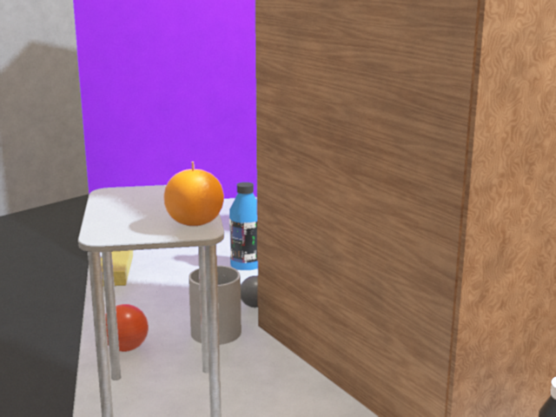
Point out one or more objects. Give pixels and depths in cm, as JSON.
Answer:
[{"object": "bottle", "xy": [243, 228], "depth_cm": 134.8}]

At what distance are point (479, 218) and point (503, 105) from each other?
0.11 m

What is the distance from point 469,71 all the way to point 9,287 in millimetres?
3045

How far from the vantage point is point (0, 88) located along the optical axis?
4.13 metres

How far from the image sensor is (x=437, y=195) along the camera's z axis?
792 mm

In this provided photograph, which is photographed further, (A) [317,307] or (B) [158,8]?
(B) [158,8]

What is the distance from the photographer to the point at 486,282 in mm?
811

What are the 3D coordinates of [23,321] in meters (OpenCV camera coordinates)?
(-1.014, 0.452, 3.094)

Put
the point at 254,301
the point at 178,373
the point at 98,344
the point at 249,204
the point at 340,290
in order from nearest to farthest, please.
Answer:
1. the point at 98,344
2. the point at 340,290
3. the point at 178,373
4. the point at 254,301
5. the point at 249,204

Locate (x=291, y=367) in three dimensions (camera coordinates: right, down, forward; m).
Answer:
(0.018, 0.217, 1.060)

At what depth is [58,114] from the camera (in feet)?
14.49

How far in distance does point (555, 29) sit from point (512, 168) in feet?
0.47

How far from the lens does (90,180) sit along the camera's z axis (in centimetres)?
169.0

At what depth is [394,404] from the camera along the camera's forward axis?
3.005ft

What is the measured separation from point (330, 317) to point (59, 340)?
2.18 m

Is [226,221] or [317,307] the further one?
[226,221]

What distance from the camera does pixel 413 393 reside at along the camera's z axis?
34.76 inches

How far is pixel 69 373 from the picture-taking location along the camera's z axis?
2.72 metres
